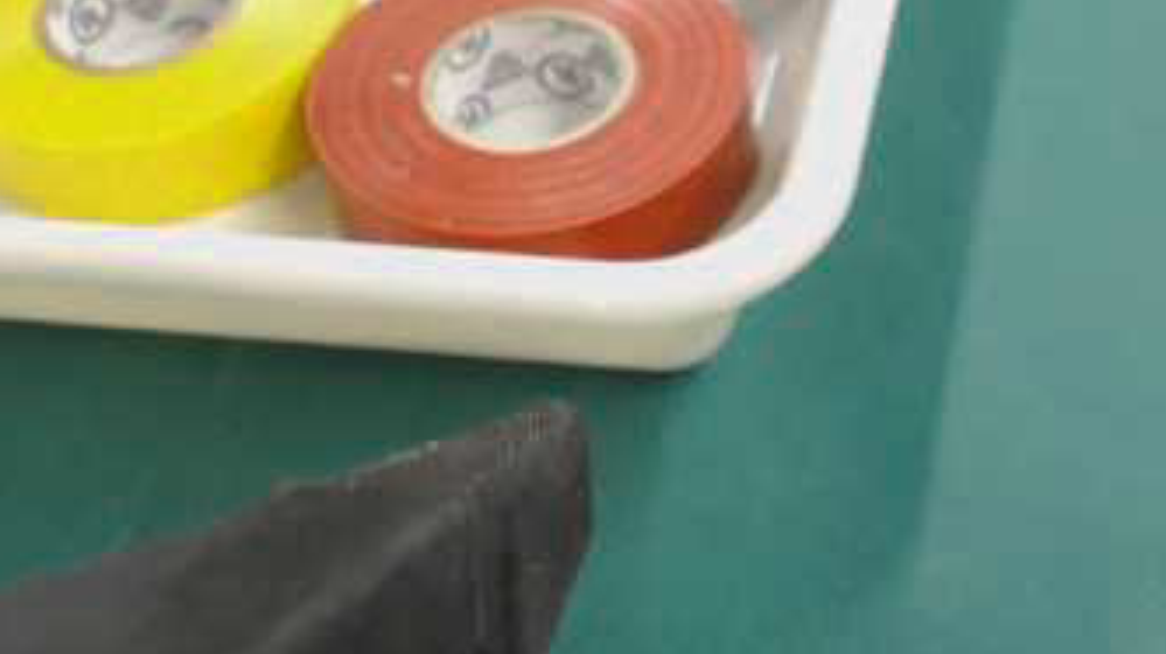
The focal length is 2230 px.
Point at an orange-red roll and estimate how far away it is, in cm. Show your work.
Pixel: (540, 103)
Edge pixels: (306, 99), (747, 99)
Size in pixels = 747 − 306 = 441 px
True size ≈ 7.5 cm
Distance = focal length × true size ÷ size in pixels = 2230 × 7.5 ÷ 441 = 37.9 cm
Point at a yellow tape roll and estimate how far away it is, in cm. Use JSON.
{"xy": [120, 54], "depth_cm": 39.0}
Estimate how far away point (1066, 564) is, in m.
0.330
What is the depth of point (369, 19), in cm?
39.1
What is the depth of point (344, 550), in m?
0.125
